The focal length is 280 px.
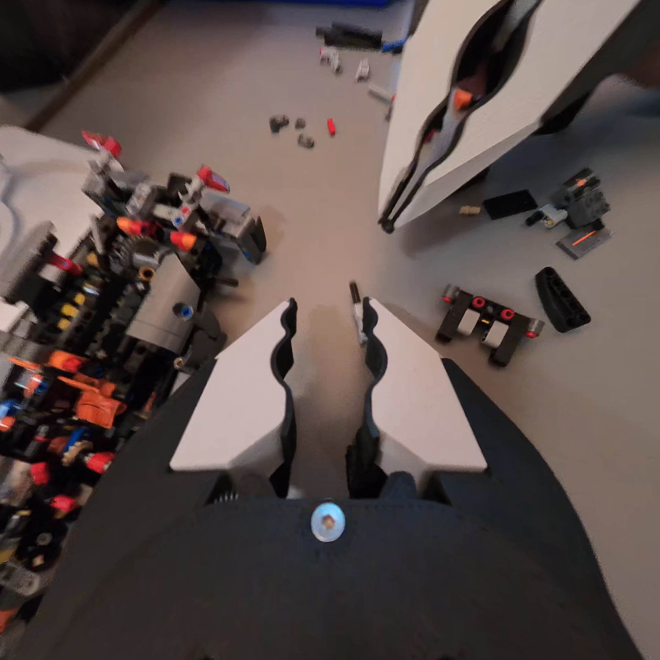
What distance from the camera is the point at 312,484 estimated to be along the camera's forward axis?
147mm

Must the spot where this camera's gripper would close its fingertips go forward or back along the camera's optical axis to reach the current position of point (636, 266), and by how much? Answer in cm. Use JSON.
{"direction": "forward", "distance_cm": 2.2}

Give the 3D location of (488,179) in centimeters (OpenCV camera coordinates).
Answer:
(11.7, -11.1, 20.4)

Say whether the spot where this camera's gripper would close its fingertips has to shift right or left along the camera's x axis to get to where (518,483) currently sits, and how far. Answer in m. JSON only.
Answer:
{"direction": "right", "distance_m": 0.040}

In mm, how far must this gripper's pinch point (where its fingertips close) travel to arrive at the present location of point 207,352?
80

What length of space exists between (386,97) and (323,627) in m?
0.31

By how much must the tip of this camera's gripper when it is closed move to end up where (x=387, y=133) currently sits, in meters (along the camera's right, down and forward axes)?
(0.047, -0.144, 0.074)

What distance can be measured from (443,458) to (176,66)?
399 millimetres

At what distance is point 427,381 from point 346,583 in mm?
55

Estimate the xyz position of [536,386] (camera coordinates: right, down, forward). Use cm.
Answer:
(11.6, 3.2, 15.5)

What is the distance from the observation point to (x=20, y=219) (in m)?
0.22

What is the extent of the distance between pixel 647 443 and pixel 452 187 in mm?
163

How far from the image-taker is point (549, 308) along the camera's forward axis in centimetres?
16.5

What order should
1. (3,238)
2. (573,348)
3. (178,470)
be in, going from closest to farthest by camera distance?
(178,470), (573,348), (3,238)

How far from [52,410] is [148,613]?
5.42 inches

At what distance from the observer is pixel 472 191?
202mm

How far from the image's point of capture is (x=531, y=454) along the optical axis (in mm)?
64

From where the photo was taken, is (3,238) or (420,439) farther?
(3,238)

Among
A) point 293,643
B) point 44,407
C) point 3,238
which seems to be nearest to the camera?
point 293,643

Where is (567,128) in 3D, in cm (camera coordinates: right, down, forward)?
(18.3, -15.6, 21.4)

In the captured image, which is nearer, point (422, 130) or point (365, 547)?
point (365, 547)

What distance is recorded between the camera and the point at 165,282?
0.453 feet

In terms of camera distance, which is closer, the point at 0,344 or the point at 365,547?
the point at 365,547

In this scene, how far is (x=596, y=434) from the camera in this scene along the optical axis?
0.476ft

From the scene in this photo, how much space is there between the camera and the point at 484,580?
43 mm

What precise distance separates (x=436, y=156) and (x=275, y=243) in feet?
0.46

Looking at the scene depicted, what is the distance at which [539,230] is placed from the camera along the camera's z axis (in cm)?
18.7
